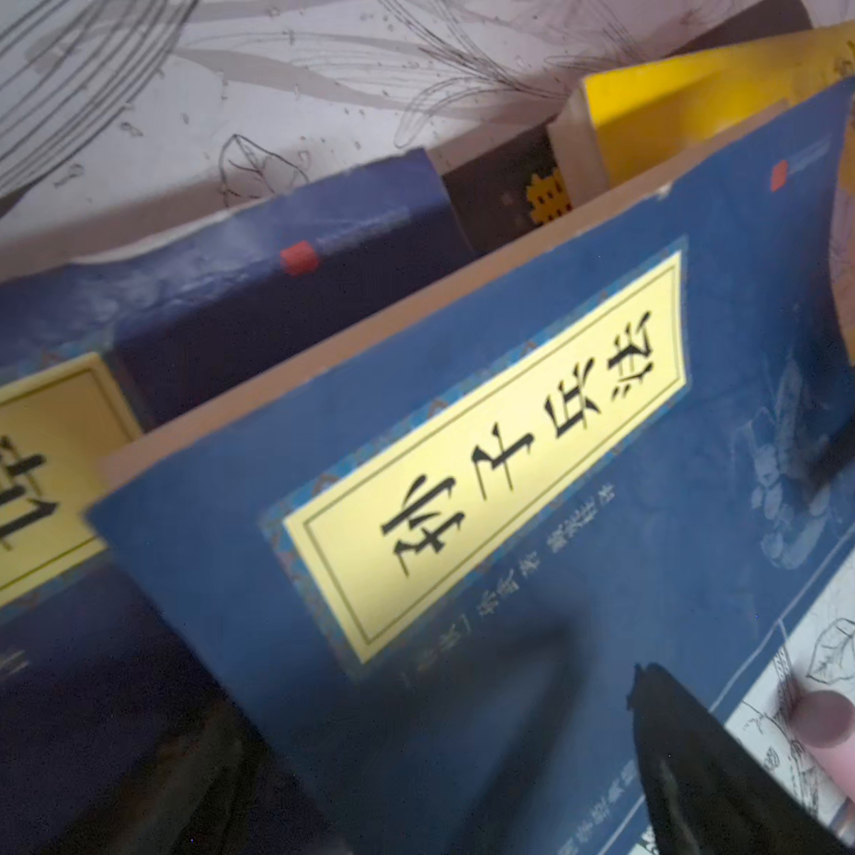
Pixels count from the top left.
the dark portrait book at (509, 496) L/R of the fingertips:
right
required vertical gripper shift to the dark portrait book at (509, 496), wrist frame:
3 cm up
